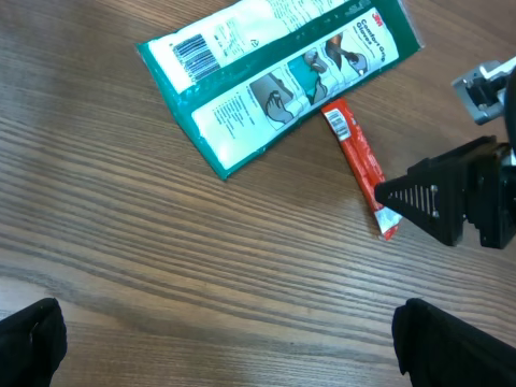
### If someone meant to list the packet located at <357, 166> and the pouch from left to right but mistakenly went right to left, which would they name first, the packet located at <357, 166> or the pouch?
The packet.

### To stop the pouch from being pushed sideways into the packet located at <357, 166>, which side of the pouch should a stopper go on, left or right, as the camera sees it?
Right.

